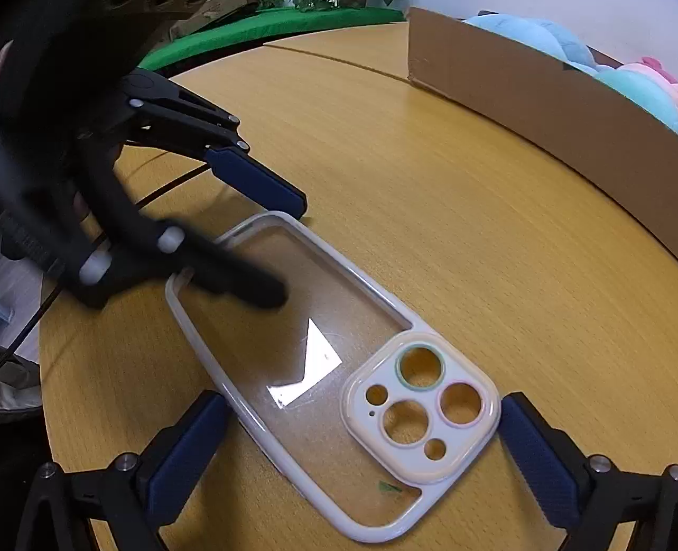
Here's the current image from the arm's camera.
What's the depth to the spot at <481, 297>? Tell me briefly.
I'd say 142 mm.
What's the depth to the spot at <481, 467>? Tell me briefly.
I'd say 96 mm.
What's the depth to the spot at <557, 186>? Tell me briefly.
I'd say 195 mm.
What's the depth to the spot at <256, 422>? Tell me briefly.
I'd say 111 mm.
What's the depth to the spot at <511, 57>? Tell me briefly.
I'd say 191 mm.
What's the depth to the spot at <186, 59>? Tell me briefly.
I'd say 788 mm.
Camera distance of the spot at <140, 460>? Tell me briefly.
65 mm.
